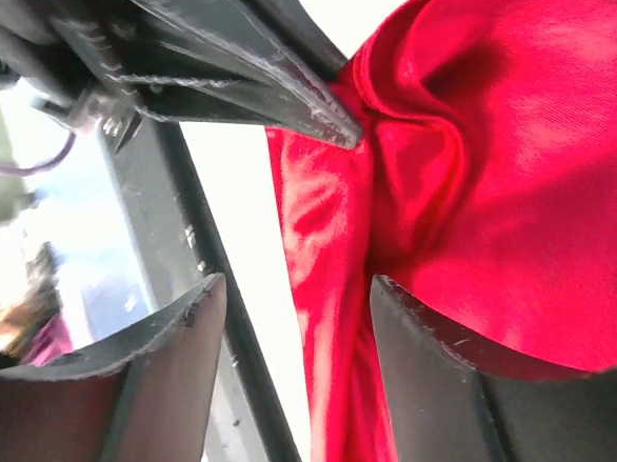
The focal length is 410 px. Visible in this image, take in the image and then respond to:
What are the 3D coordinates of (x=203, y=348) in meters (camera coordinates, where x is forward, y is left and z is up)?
(0.112, 0.029, -0.032)

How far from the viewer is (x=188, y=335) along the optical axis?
9.9cm

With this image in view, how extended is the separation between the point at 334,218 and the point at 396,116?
0.155ft

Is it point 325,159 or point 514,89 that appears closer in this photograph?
point 514,89

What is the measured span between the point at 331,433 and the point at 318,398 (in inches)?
0.59

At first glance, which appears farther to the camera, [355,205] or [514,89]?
[355,205]

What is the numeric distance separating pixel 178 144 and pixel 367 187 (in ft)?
0.68

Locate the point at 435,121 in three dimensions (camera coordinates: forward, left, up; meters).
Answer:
(0.150, -0.045, 0.040)

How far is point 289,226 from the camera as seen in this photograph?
0.617 feet

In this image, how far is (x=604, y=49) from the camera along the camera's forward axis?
0.398 ft

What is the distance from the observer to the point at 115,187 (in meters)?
0.42

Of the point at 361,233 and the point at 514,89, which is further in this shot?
the point at 361,233

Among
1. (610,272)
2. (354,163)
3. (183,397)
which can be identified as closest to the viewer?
(183,397)

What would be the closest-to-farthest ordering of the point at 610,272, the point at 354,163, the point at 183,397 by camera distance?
the point at 183,397 → the point at 610,272 → the point at 354,163

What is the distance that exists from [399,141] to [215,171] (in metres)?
0.16

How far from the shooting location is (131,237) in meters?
0.41

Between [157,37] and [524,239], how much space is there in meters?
0.14

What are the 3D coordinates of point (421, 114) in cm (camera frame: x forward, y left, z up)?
(14.9, -4.0, 4.2)

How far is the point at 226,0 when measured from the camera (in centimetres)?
11.4

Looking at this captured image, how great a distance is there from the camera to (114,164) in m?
0.41

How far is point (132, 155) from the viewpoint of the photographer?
371 mm

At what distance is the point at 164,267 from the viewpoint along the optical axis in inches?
14.42

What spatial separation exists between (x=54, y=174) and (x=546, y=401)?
70.2 cm
